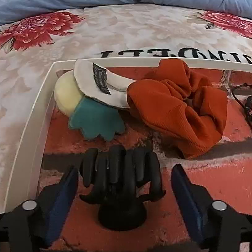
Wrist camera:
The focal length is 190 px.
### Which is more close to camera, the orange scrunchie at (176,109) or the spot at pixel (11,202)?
The closer one is the spot at pixel (11,202).

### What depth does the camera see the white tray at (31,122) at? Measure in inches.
Estimated at 5.2 inches.

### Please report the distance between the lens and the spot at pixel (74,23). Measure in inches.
That's 15.3 inches.

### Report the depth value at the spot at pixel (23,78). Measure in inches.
Around 9.1 inches.

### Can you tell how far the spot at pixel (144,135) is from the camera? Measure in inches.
Estimated at 6.4 inches.

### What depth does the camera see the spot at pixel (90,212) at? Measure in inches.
The depth is 4.6 inches.

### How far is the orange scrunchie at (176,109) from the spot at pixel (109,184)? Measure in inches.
That's roughly 2.5 inches.

